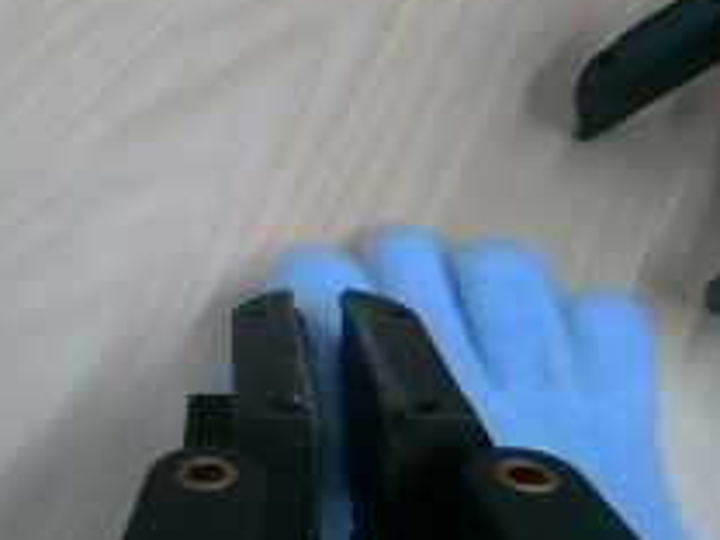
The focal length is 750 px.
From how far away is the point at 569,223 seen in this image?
19.4 centimetres

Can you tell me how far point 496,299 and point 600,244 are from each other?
68 mm

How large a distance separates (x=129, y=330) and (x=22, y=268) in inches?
0.96

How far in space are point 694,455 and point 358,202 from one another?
3.56 inches

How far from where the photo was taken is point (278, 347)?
9.4 centimetres

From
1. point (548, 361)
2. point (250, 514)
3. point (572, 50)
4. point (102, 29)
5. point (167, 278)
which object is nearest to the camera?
point (250, 514)

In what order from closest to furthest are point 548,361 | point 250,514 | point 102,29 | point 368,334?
point 250,514, point 368,334, point 548,361, point 102,29

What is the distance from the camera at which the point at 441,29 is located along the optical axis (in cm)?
21.7

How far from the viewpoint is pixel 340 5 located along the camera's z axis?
20.9 cm

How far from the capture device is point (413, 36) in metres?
0.212

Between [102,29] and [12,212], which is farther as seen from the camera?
[102,29]

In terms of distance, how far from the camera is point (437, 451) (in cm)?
8.0

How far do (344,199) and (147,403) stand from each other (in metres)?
0.067

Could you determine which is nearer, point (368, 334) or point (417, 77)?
point (368, 334)

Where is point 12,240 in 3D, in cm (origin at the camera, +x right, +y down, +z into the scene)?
(-6.8, -0.6, 14.0)

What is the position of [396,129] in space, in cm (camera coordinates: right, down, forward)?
(0.8, -3.4, 19.1)

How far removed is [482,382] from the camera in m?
0.121

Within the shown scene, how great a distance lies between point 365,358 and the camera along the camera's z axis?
94 mm

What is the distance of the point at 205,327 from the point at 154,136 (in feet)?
0.159

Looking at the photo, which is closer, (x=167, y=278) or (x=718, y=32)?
(x=167, y=278)

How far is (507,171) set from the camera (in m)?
0.196

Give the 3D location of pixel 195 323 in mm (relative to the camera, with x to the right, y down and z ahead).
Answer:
(-33, 11, 145)
